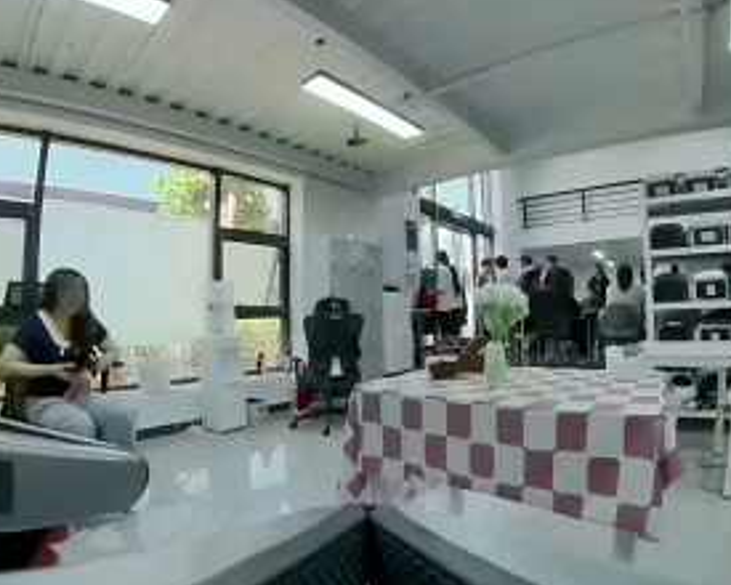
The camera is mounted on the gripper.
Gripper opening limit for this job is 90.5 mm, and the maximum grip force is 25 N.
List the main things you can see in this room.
Table, flowers in a vase, chairs, shelves, windows, lockers, people
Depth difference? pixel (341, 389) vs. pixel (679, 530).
About 1.87 meters.
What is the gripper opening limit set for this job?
90.5 mm
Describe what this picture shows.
A bright white room with a cloth-covered table holding a vase of flowers, a woman sitting by the windows on the left, and a group of people in the background.
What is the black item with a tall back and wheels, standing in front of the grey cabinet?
An office chair
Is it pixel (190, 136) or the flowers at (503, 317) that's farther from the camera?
Pixel (190, 136).
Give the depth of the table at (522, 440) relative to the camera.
About 0.81 meters.
